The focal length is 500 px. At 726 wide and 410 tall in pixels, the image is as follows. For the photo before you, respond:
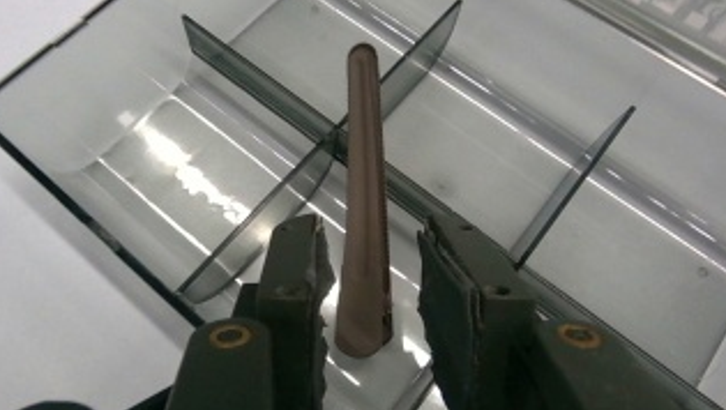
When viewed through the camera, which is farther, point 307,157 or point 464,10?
point 464,10

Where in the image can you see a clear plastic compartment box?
[130, 125]

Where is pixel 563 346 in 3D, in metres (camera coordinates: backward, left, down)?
(-0.068, -0.027, 0.019)

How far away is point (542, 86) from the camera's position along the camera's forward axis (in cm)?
17.7

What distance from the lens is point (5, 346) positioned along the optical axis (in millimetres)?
132

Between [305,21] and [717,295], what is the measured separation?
158mm

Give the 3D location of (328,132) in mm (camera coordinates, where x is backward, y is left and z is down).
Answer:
(-146, 10, -21)

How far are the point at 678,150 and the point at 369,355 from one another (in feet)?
0.406

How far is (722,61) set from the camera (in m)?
0.186

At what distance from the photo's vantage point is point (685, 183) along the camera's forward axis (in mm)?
166

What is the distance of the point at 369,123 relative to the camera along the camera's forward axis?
13.0 cm

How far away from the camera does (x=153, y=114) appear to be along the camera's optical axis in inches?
6.31

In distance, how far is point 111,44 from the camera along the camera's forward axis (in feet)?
0.435

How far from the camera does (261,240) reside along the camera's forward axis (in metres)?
0.141

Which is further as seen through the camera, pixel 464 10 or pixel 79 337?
pixel 464 10

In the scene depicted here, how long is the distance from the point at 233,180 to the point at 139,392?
6.7 centimetres

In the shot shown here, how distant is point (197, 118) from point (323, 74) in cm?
4.5

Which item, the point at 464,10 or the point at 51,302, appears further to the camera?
the point at 464,10

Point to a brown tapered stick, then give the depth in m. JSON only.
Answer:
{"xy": [365, 183], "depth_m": 0.120}
